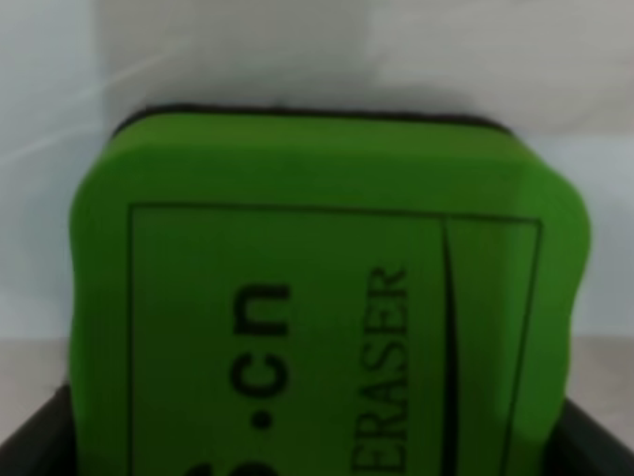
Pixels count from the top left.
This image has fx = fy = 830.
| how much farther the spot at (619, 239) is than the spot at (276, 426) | 0.024 m |
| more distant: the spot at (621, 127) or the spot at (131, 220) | The spot at (621, 127) |
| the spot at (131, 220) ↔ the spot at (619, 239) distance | 0.071 m |
